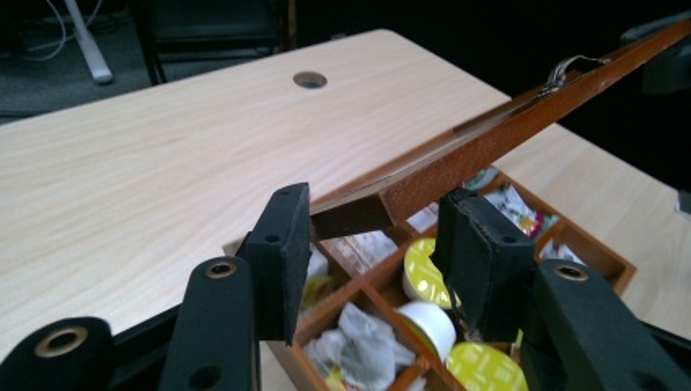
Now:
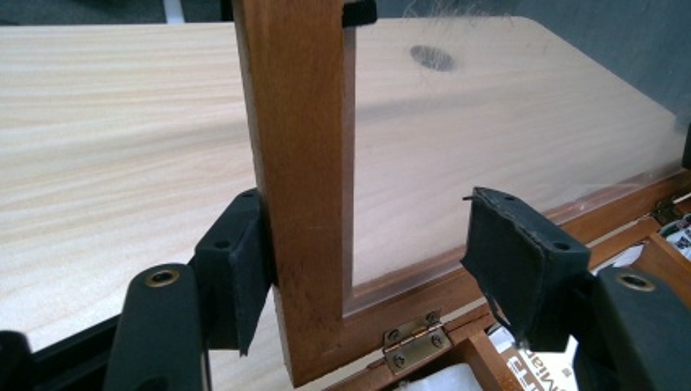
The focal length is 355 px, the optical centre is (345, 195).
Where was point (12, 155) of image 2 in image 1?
[44, 204]
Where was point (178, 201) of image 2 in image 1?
[154, 208]
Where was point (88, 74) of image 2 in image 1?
[72, 145]
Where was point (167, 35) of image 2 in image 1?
[115, 105]
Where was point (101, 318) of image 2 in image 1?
[128, 273]
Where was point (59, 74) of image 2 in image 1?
[52, 149]
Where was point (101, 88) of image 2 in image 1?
[84, 152]
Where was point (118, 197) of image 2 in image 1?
[117, 214]
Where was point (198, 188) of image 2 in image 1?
[164, 198]
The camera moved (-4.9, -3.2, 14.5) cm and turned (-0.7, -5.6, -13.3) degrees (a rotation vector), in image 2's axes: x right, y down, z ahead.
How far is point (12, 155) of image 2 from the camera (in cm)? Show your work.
Match in image 1: (44, 204)
Lens distortion: small
Corrected for the turn = (44, 204) rotated by (0.7, 5.6, 13.3) degrees = (105, 138)
Disparity in x = 105 - 12 = 93 px
Pixels from centre = 105 - 345 = -240 px
Depth = (focal length · move right - pixels from centre · move ahead) / disparity = (355 · (-4.9) - (-240) · 14.5) / 93 = (-1739.5 - (-3480)) / 93 = 1740.5 / 93 = 18.7 cm
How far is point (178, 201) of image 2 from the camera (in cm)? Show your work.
Match in image 1: (154, 208)
Lens distortion: small
Corrected for the turn = (154, 208) rotated by (0.7, 5.6, 13.3) degrees = (199, 165)
Disparity in y = 165 - 201 = -36 px
Pixels from centre = 165 - 195 = -30 px
Depth = (focal length · move down - pixels from centre · move ahead) / disparity = (355 · (-3.2) - (-30) · 14.5) / (-36) = (-1136 - (-435)) / (-36) = -701 / (-36) = 19.5 cm
